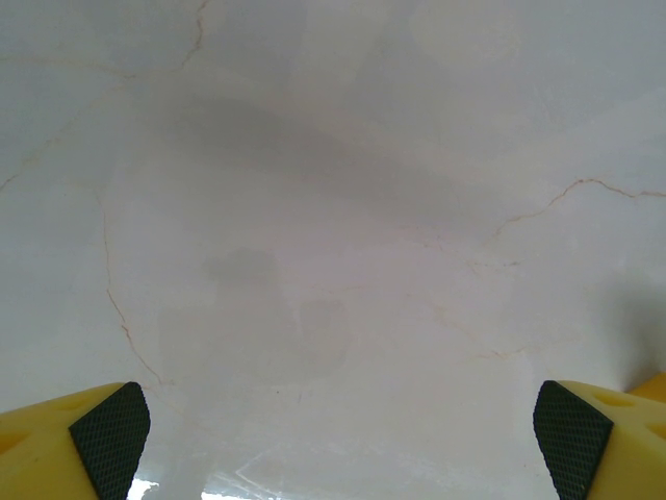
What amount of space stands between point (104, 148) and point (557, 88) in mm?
240

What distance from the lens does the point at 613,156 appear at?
0.24 metres

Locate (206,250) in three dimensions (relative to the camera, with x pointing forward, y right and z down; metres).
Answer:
(0.188, -0.058, 0.001)

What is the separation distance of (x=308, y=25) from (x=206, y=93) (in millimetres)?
62

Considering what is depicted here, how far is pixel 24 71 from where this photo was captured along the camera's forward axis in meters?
0.17

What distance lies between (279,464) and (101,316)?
0.10 m

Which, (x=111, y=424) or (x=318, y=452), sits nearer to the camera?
(x=111, y=424)

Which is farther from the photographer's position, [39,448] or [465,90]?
[465,90]

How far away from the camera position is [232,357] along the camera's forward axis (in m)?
0.19

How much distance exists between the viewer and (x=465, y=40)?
0.724 ft

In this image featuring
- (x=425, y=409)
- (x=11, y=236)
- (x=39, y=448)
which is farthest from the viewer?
(x=425, y=409)

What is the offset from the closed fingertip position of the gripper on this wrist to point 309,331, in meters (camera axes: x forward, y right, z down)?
(0.103, -0.013, 0.005)

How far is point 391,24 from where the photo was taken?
8.34 inches

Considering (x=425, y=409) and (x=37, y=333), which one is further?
(x=425, y=409)

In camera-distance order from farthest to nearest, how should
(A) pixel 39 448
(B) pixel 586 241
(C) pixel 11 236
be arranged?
(B) pixel 586 241 → (C) pixel 11 236 → (A) pixel 39 448

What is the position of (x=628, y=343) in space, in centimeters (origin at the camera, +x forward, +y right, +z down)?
(23.5, 17.1, 5.5)

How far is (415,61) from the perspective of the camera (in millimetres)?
214

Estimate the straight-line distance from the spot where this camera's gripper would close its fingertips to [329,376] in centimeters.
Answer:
10.7

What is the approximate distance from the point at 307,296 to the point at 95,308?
0.09m

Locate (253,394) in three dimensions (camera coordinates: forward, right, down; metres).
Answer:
(0.190, -0.037, 0.067)

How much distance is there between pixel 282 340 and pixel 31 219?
0.12 metres

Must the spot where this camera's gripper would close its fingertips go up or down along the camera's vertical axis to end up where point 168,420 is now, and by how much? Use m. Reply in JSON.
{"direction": "down", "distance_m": 0.041}

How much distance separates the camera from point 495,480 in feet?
0.70

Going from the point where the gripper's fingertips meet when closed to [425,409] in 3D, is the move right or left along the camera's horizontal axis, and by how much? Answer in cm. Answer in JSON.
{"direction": "right", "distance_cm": 4.5}

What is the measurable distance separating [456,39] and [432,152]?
0.213 ft

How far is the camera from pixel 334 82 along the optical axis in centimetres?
20.4

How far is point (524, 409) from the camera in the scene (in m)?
0.22
